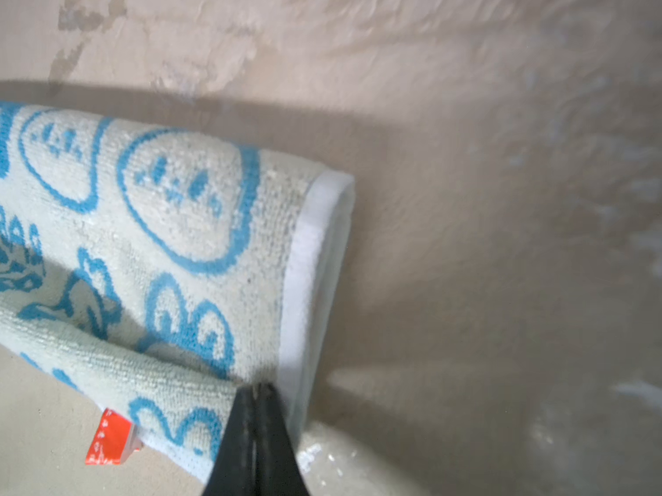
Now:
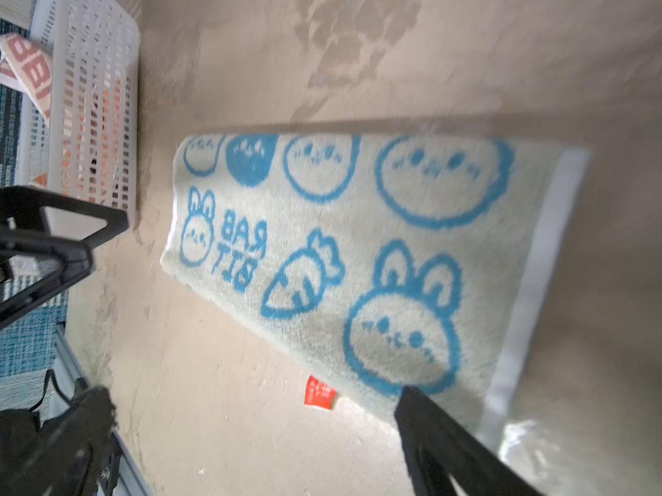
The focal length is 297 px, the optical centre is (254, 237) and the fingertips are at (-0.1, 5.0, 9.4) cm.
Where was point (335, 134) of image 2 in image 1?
[83, 114]
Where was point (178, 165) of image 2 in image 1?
out of view
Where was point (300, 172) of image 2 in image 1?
[41, 165]
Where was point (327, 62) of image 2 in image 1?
out of view
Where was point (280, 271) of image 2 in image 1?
[64, 296]
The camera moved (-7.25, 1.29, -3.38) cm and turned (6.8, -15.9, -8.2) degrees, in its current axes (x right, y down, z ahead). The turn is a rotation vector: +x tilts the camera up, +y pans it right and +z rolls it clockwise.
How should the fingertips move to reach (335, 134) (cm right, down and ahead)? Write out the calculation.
Same point in image 1: (83, 114)
Lens distortion: small
Without the rotation = (83, 114) rotated by (-6.8, 15.9, 8.2) degrees = (198, 149)
Disparity in x = 198 - 335 = -137 px
Pixels from centre = 198 - 254 = -56 px
Depth = (focal length * move right - pixels from centre * move ahead) / disparity = (297 * (-7.25) - (-56) * (-3.38)) / (-137) = (-2153.25 - 189.28) / (-137) = -2342.53 / (-137) = 17.1 cm
Right of the camera ≈ 4.7 cm
Down from the camera ≈ -5.6 cm
Offset = (right, down, depth) - fingertips = (4.7, -5.6, 17.1) - (-0.1, 5.0, 9.4) = (4.8, -10.6, 7.7) cm
Between the fingers? no
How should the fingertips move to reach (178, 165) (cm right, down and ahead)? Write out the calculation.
Same point in image 1: out of view, so can't triangulate
Depth ≈ 28.1 cm
Right of the camera ≈ -7.2 cm
Down from the camera ≈ -6.4 cm
Offset = (right, down, depth) - fingertips = (-7.2, -6.4, 28.1) - (-0.1, 5.0, 9.4) = (-7.1, -11.4, 18.7) cm
Between the fingers? no
